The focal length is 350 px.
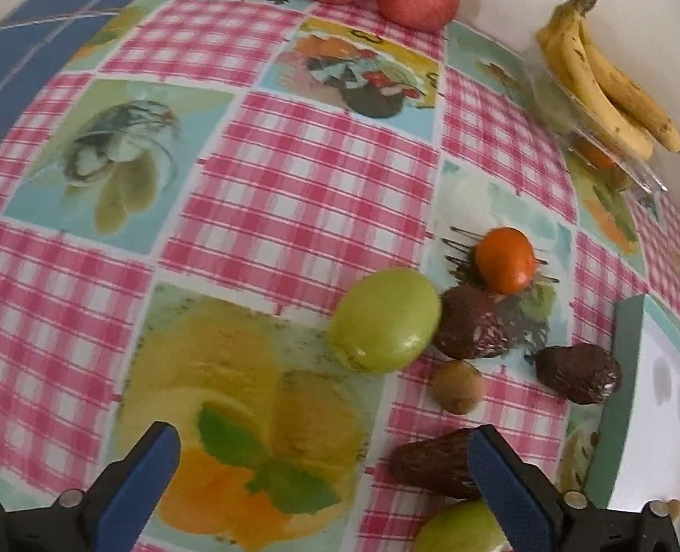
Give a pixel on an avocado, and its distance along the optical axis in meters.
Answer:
(434, 462), 0.124 meters

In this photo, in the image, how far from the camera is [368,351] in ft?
0.410

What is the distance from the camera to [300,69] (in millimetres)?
200

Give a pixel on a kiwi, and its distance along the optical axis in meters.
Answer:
[457, 386], 0.142 meters

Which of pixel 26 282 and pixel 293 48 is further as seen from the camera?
pixel 293 48

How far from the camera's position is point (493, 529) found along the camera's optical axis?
10.8cm

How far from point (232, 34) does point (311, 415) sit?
0.259 meters

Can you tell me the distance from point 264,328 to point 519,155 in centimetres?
21.7

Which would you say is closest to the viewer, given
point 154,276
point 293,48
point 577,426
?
point 154,276

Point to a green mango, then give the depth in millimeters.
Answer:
(385, 319), 127 millimeters

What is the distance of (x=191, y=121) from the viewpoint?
17.1cm

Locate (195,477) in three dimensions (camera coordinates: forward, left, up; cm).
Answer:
(11.7, 6.0, -8.2)

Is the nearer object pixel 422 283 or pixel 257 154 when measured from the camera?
pixel 422 283

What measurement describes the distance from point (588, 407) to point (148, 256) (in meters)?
0.276

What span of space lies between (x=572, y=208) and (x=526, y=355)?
0.133 meters

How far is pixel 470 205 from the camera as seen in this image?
196 millimetres

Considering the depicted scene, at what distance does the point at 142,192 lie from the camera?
0.499 feet

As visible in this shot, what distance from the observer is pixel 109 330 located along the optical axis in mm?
127

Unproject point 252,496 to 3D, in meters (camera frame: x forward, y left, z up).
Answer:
(0.120, 0.036, -0.091)

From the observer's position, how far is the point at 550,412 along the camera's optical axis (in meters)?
0.168
